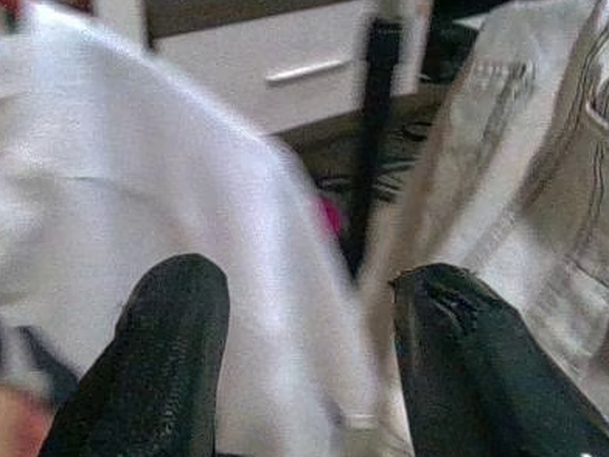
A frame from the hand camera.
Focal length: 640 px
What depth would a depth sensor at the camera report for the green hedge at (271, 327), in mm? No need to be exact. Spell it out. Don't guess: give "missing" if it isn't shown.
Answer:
missing
What's the z-distance of point (142, 188) from the camera, in mm? No need to be exact. Spell it out.
Answer:
two hundred sixty-six millimetres
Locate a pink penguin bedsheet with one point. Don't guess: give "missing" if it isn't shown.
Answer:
missing
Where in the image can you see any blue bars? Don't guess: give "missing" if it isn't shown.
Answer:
missing
